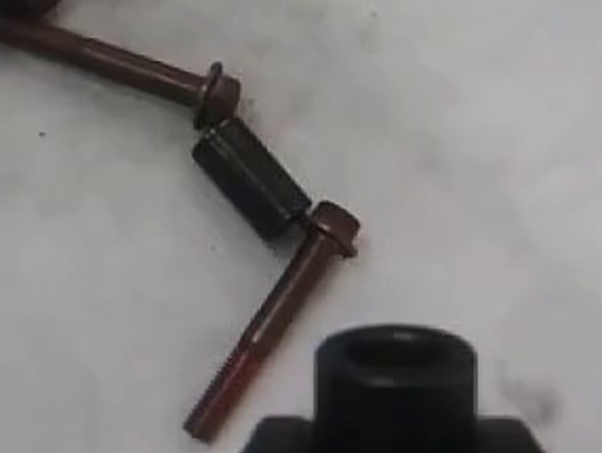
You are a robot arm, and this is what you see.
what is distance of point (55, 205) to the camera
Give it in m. Approx. 0.297 meters.
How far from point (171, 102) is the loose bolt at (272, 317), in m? Approx. 0.070 meters.
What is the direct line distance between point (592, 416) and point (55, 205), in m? Approx. 0.167 meters.
